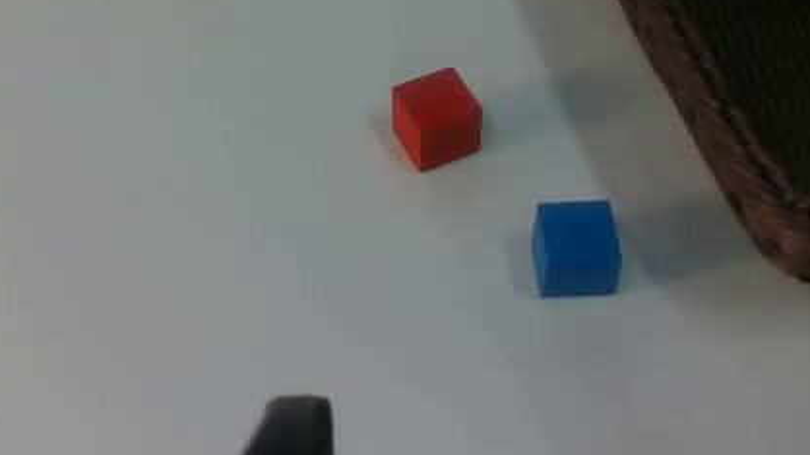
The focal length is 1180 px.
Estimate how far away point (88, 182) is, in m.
0.511
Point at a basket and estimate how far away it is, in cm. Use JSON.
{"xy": [669, 35], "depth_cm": 47.0}
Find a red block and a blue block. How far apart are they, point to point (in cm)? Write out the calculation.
Red block: pixel (436, 121), depth ~ 49.4 cm
Blue block: pixel (576, 248), depth ~ 45.1 cm
Offset in the image plane ~ 7.1 cm
Depth offset = 49.4 - 45.1 = 4.3 cm
Distance = sqrt(offset in the image plane**2 + depth offset**2) = sqrt(7.1**2 + 4.3**2) = 8.3 cm
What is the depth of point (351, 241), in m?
0.489
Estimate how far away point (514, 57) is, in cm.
55.7
